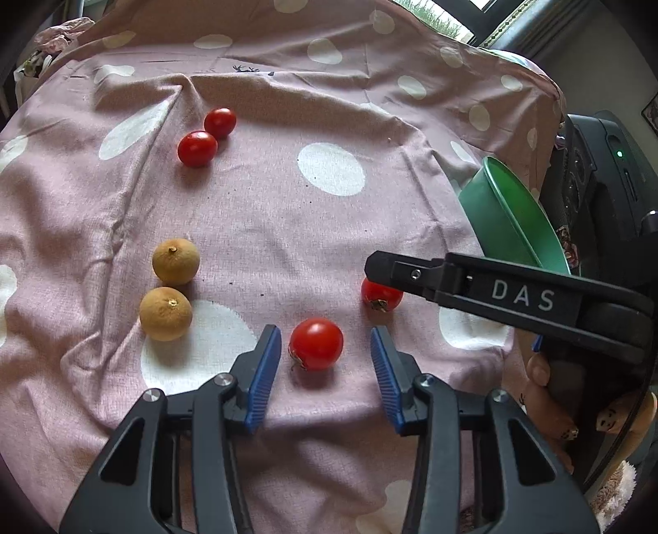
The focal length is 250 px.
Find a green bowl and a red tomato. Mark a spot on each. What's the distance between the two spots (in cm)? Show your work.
Green bowl: pixel (510, 225), depth ≈ 17.1 cm
Red tomato: pixel (316, 340), depth ≈ 11.7 cm
Offset in the image plane ≈ 17.3 cm
Depth offset = 17.1 - 11.7 = 5.4 cm
Total distance = sqrt(offset in the image plane^2 + depth offset^2) = sqrt(17.3^2 + 5.4^2) = 18.1 cm
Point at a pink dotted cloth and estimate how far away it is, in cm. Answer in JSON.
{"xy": [366, 116], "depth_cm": 24.1}
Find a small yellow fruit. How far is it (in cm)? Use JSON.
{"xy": [165, 310], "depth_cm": 9.3}
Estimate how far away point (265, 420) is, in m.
0.081
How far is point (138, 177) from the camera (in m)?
0.110
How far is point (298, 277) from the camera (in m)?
0.154
